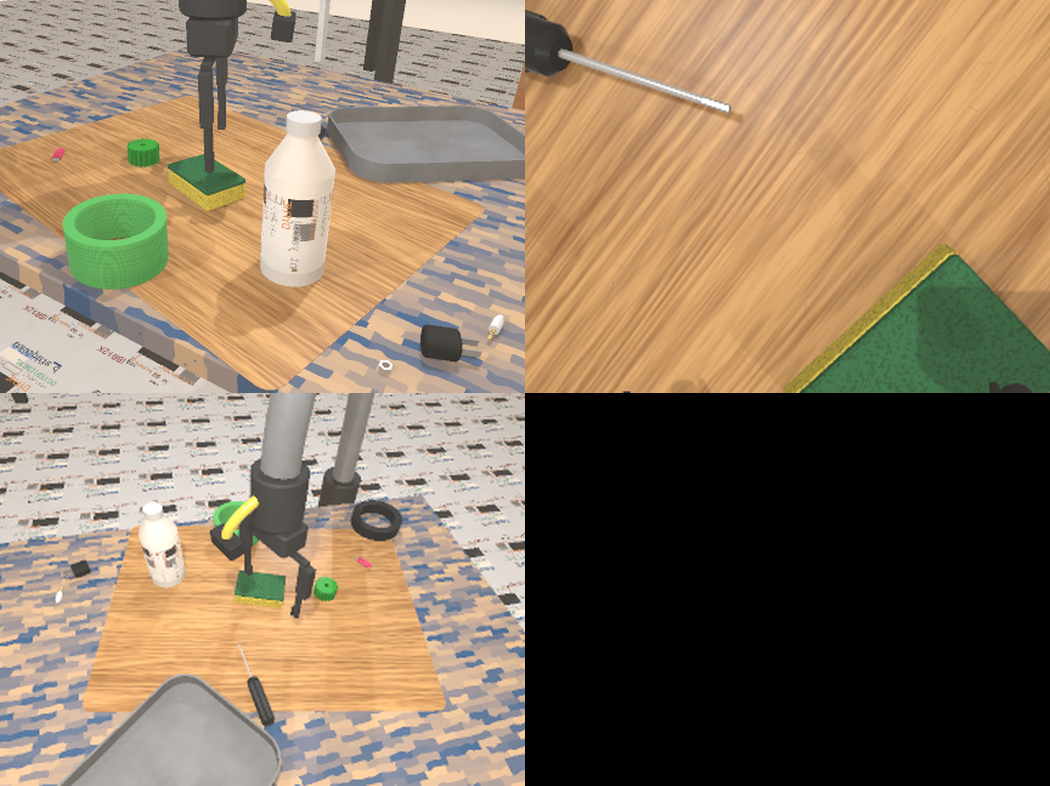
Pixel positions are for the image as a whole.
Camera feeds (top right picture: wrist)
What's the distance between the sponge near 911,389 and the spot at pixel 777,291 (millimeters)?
Somewhere around 62 mm.
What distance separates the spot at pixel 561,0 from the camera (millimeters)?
The depth is 194 mm.
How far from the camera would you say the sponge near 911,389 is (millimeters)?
The sponge near 911,389 sits about 160 mm away.
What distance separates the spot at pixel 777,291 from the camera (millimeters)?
Depth: 192 mm.
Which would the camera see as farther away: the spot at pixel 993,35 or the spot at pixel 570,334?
The spot at pixel 570,334, it's more distant.
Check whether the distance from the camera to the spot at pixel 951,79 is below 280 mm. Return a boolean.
True
